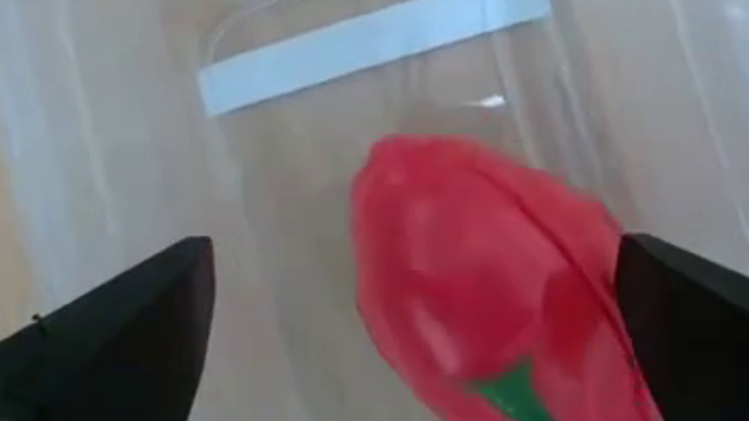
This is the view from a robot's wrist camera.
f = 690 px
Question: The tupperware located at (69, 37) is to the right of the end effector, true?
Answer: no

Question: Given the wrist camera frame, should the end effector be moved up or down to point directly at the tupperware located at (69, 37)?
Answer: Nudge it up.

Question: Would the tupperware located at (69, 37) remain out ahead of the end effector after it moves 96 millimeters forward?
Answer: no

